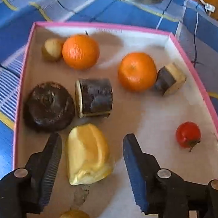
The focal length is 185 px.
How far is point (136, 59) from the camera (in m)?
0.178
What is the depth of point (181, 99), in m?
0.201
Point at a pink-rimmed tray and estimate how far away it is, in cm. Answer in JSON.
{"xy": [152, 120], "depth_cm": 17.9}
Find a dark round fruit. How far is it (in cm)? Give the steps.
Position in the image: (49, 106)
Edges: (24, 107), (75, 107)
Size in pixels = 75 - 24 = 51 px
Actual size: about 4.3 cm
Depth = focal length * actual size / size in pixels = 185 * 4.3 / 51 = 15.6 cm
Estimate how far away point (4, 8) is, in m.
0.264
